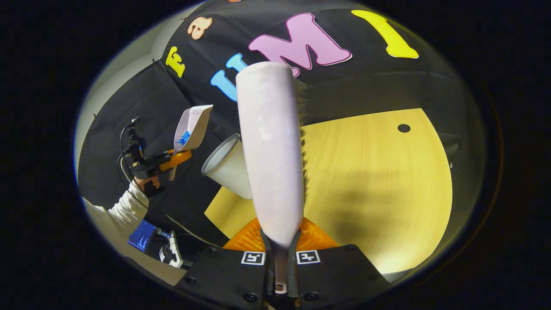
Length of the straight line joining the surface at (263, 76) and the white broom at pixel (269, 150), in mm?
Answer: 52
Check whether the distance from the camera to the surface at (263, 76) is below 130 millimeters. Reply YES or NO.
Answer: YES.
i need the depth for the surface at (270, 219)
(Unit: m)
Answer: 0.097
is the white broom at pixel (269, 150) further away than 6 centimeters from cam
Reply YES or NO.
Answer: YES.
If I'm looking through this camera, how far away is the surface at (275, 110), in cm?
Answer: 7.4
